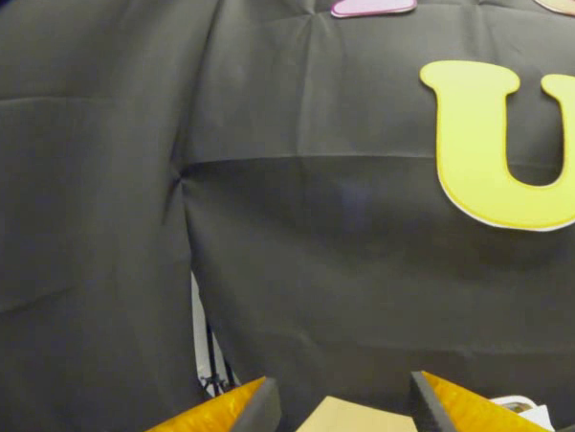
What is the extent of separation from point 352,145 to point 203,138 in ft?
1.14

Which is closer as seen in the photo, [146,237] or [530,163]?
[530,163]

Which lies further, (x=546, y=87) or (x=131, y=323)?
(x=131, y=323)

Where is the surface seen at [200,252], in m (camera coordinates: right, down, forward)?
(-0.210, 0.093, 0.705)

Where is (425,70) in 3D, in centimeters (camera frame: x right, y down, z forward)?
(23.0, -30.7, 45.3)

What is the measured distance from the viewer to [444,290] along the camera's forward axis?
470mm

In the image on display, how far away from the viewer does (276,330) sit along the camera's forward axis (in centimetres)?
64.3

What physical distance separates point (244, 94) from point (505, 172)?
557 mm

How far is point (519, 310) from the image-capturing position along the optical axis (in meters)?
0.40

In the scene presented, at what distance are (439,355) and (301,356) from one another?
30.5 centimetres

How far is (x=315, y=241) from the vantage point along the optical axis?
577 mm

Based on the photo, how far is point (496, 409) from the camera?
74 millimetres

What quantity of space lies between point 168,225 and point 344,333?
0.47 meters

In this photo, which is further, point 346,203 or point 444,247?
point 346,203

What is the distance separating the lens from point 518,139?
15.24 inches

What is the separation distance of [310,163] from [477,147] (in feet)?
0.99

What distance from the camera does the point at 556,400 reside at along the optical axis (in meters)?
0.34

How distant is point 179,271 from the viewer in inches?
26.77

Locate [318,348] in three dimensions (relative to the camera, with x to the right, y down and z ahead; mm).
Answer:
(58, 321, 599)

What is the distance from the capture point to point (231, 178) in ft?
2.12

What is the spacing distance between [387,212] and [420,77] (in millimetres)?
292
